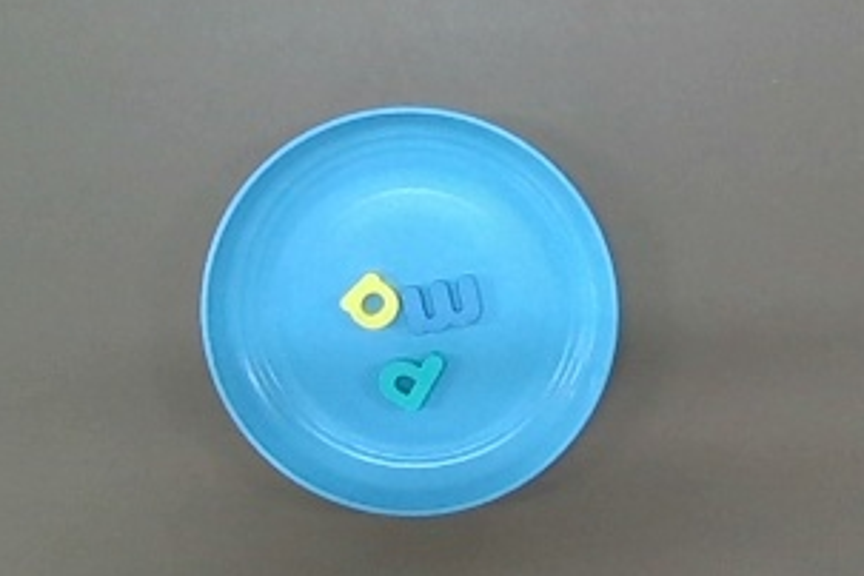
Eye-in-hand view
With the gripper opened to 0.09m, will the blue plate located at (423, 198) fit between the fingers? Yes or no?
No
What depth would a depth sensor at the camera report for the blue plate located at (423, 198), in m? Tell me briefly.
Roughly 0.537m from the viewpoint.
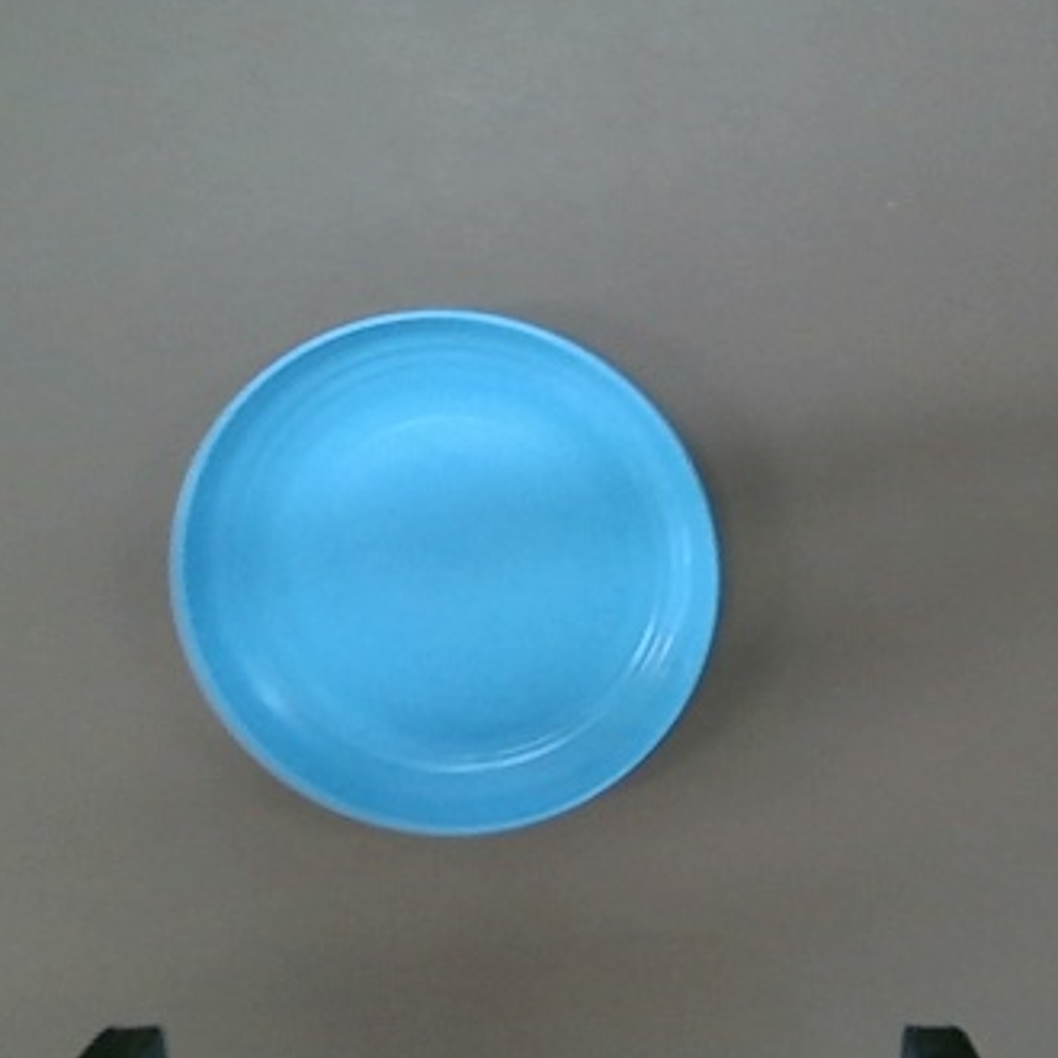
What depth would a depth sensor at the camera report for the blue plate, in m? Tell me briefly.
Roughly 0.468m from the viewpoint.
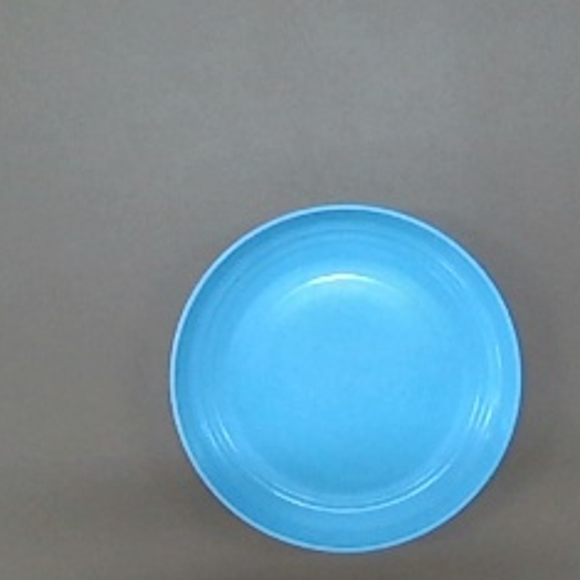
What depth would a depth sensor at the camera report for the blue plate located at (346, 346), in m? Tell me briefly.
Roughly 0.554m from the viewpoint.
